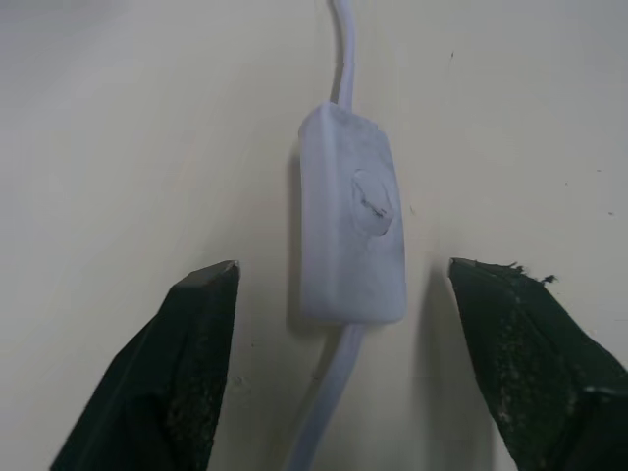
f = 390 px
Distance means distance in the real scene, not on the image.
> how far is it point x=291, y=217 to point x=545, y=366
7.5 centimetres
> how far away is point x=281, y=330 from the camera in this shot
10.1 centimetres
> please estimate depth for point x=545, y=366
6.3 centimetres
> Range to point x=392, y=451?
9.0 centimetres
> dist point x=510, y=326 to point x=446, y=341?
3.1 centimetres
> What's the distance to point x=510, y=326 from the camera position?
7.3 centimetres
